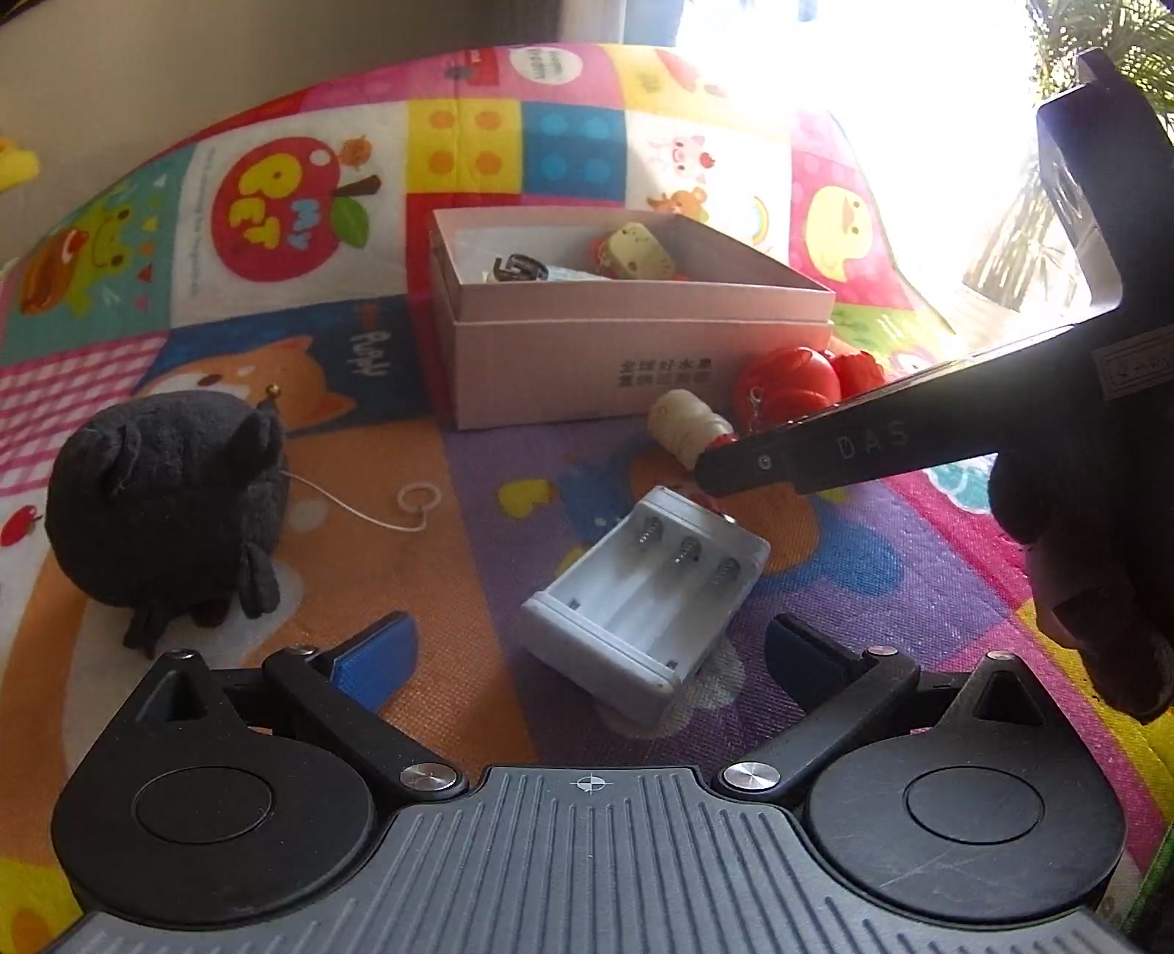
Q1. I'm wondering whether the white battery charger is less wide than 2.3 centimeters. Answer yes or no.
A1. no

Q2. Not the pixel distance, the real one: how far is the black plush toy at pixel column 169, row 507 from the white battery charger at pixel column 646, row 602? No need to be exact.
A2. 14 centimeters

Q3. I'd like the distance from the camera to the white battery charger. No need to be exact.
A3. 16 centimeters

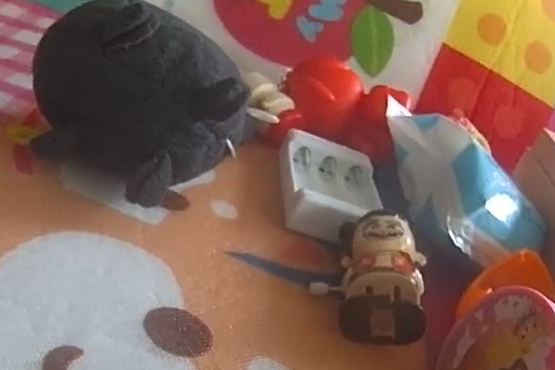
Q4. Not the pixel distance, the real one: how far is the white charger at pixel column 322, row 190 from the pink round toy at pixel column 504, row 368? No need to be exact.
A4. 13 centimeters

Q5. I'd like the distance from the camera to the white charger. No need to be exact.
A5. 30 centimeters

